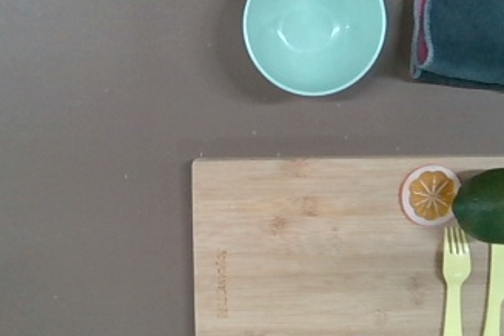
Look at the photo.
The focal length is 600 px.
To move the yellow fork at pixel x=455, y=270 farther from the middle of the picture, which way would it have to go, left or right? Right
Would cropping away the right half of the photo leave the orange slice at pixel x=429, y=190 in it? No
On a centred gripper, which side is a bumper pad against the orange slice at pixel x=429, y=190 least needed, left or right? Left
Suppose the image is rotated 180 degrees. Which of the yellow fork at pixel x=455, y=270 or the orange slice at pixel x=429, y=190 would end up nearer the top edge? The yellow fork
